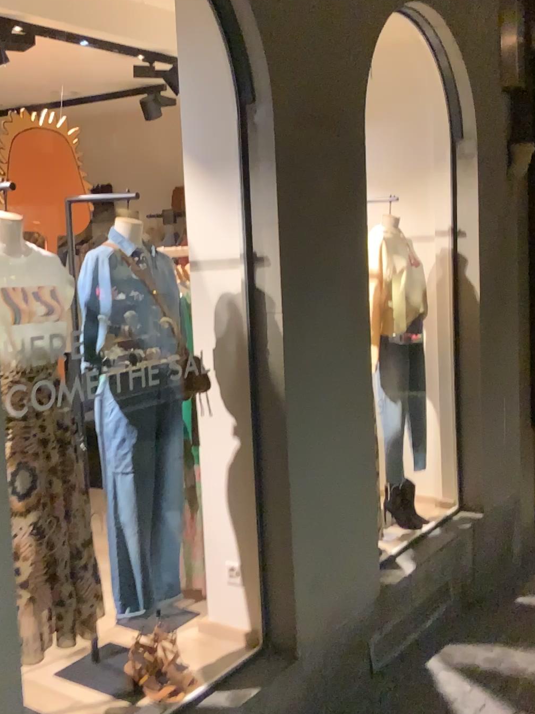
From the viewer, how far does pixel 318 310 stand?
10.5 ft

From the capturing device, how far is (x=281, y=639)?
3.25 metres

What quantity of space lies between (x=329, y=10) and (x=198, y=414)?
1615 millimetres

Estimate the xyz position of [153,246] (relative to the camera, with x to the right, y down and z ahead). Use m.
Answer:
(-0.40, -0.39, 3.01)

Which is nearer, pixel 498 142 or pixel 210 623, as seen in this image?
pixel 210 623

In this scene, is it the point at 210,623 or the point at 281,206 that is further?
the point at 210,623

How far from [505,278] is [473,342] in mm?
425

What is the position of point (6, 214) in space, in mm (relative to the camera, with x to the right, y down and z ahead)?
(-732, -398, 2351)

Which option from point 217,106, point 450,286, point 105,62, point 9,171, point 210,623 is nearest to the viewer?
point 9,171

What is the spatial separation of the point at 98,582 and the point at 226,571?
0.84 m

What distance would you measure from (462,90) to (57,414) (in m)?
2.97

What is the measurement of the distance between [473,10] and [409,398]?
2.12 metres

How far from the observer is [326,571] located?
3.32 meters

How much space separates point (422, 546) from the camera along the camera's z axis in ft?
13.6

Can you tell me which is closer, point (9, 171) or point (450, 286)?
point (9, 171)

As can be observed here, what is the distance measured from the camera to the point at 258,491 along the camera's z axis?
127 inches

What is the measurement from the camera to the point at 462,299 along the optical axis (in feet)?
15.6

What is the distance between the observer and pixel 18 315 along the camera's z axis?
2.34 m

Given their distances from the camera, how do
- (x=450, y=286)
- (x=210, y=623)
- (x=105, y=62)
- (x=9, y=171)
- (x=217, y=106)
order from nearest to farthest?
(x=9, y=171)
(x=217, y=106)
(x=210, y=623)
(x=105, y=62)
(x=450, y=286)

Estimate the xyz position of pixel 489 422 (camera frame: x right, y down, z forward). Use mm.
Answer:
(1245, 368, 4835)

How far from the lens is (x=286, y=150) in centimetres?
309

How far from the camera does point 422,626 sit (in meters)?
4.16

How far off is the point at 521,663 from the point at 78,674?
6.51 ft
